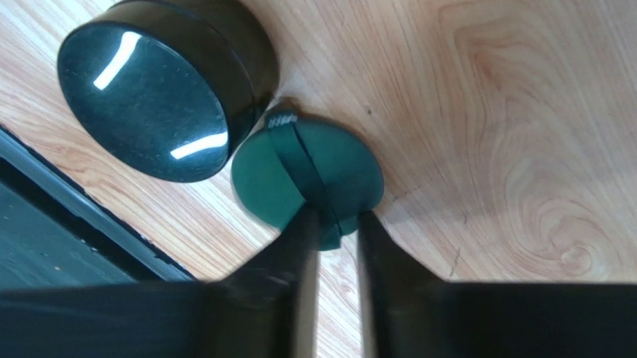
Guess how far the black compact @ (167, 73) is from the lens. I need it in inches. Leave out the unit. 3.6
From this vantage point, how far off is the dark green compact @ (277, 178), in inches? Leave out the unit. 5.1
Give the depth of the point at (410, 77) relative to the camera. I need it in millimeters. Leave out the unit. 109
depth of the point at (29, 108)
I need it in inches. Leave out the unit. 6.4
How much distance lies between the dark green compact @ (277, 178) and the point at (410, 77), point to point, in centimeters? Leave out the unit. 5.1
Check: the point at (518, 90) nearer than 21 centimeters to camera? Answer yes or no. yes
